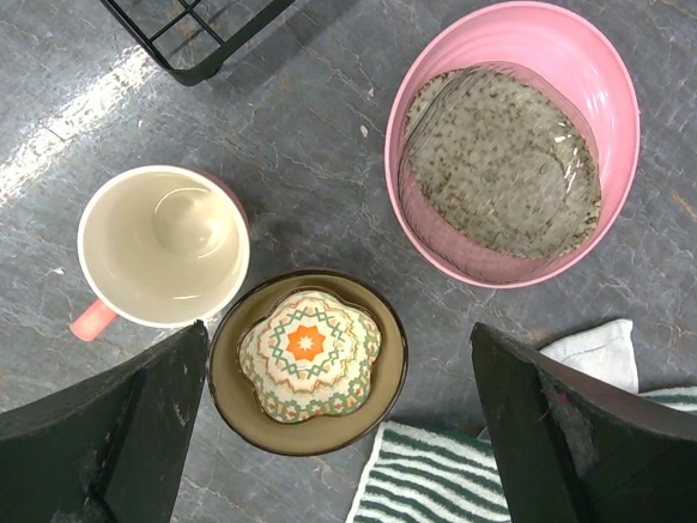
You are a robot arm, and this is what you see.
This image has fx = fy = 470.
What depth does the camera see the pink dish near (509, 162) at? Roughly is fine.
The z-distance from the camera to the pink dish near (509, 162) is 35 cm.

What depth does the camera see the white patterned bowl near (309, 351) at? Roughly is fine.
The z-distance from the camera to the white patterned bowl near (309, 351) is 35 cm.

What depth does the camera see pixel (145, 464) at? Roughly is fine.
The z-distance from the camera to pixel (145, 464) is 10 cm.

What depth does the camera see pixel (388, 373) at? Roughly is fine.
The z-distance from the camera to pixel (388, 373) is 32 cm.

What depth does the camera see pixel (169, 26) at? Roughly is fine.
The z-distance from the camera to pixel (169, 26) is 30 cm.

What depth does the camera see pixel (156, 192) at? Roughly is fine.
The z-distance from the camera to pixel (156, 192) is 28 cm.

